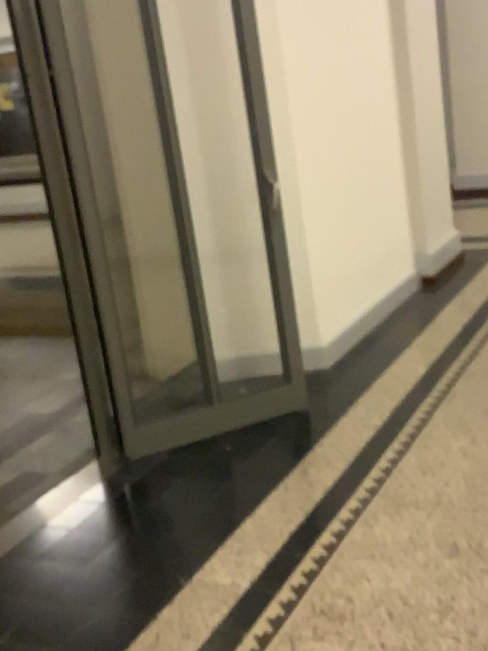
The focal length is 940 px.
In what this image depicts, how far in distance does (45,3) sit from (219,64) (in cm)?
106

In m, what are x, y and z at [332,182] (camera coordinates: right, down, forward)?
(0.46, -0.74, 4.85)

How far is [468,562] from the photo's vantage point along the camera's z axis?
9.05 feet

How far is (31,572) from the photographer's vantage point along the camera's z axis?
10.2 ft

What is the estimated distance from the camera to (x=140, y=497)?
3533 millimetres

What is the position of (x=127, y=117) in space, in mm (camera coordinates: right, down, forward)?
(-548, -984, 4454)

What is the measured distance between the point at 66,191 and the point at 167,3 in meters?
1.12

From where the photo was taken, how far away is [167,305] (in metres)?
4.62

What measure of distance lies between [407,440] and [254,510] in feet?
2.38

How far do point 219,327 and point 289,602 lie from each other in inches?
77.4

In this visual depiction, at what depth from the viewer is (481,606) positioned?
8.35 feet

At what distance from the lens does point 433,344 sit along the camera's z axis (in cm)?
462

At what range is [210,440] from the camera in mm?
3960

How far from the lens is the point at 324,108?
4.75 metres

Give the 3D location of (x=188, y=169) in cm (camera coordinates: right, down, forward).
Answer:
(-26, -75, 450)

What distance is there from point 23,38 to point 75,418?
72.0 inches

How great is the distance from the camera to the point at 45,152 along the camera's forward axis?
3.65 metres

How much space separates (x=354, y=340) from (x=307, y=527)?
1907 millimetres
